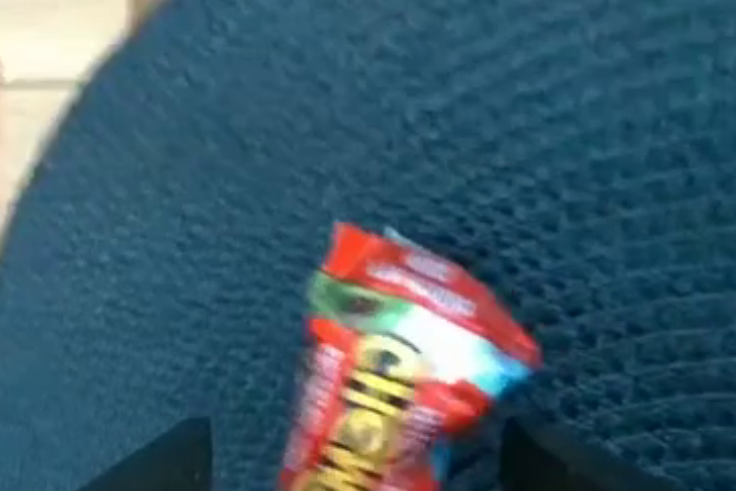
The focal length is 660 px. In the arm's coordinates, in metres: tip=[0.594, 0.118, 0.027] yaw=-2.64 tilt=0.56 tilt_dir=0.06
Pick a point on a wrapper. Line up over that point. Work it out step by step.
Wrapper: pixel (421, 350)
Going straight down, the gripper lands at: (358, 438)
Offset right in the picture ≈ 0.011 m
Offset up in the picture ≈ 0.017 m
Picture right, in the arm's axes = (cos(yaw), sin(yaw)) = (cos(-2.64), sin(-2.64)) = (-0.877, -0.481)
Picture up, in the arm's axes = (-sin(yaw), cos(yaw)) = (0.481, -0.877)
Move = offset right × picture right + offset up × picture up = 0.011 × (-0.877, -0.481) + 0.017 × (0.481, -0.877) = (-0.001, -0.020) m
Target = tip + move = (0.594, 0.118) + (-0.001, -0.020) = (0.593, 0.098) m
Distance to move = √((-0.001)² + (-0.020)²) = 0.02002 m
Lined up already (within 0.02 m)? 0.02002 ≥ 0.02, so no
